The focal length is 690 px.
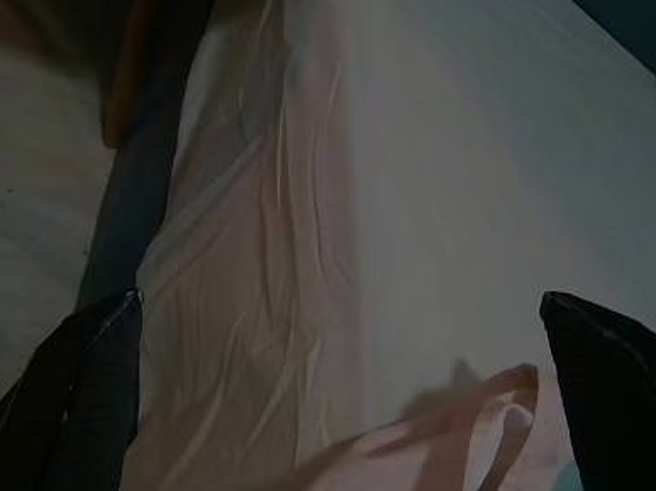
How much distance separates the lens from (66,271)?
80.8 cm

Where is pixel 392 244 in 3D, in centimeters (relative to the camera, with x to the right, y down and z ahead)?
(4.7, -0.1, 48.7)

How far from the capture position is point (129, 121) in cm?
87.2

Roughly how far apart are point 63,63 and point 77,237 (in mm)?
251

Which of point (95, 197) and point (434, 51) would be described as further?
point (95, 197)

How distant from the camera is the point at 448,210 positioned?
21.79 inches

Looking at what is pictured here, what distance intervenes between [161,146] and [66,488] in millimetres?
694

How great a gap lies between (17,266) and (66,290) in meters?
0.062

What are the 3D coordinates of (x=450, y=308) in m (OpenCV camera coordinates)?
(0.090, 0.045, 0.498)

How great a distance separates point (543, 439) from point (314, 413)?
0.128 m

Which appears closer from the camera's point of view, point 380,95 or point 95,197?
point 380,95

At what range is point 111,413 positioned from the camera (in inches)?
3.67

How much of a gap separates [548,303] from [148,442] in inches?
18.61

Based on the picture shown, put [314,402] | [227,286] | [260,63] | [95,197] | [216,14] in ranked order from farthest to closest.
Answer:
1. [95,197]
2. [216,14]
3. [260,63]
4. [227,286]
5. [314,402]

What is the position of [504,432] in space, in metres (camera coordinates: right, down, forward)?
(0.098, 0.102, 0.383)

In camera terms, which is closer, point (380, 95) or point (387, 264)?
point (387, 264)

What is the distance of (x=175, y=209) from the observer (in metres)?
0.628

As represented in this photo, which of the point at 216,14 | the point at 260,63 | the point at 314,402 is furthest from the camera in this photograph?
the point at 216,14

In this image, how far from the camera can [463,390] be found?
0.462 meters

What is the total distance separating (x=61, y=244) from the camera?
0.814 m

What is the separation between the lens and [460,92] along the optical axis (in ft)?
2.177

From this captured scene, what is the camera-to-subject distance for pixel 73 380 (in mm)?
82

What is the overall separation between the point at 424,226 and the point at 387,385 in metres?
0.148
